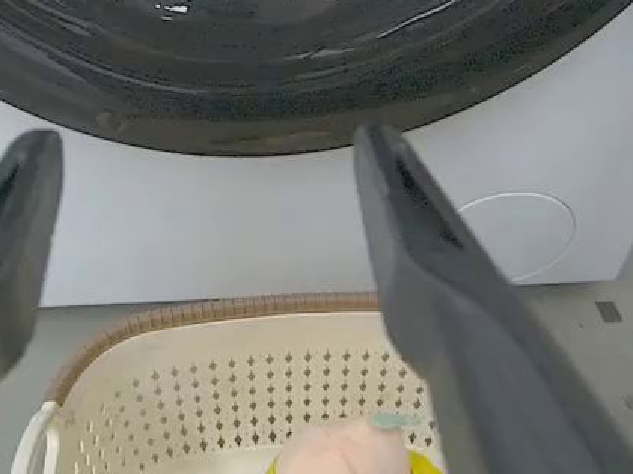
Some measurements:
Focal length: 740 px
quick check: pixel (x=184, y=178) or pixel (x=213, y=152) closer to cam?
Looking at pixel (x=184, y=178) and pixel (x=213, y=152), the camera sits closer to pixel (x=213, y=152).
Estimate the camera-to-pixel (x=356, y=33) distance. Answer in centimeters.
The z-distance from the camera to pixel (x=356, y=33) is 40 cm.
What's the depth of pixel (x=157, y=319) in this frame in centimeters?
Pixel (x=157, y=319) sits 46 cm from the camera.
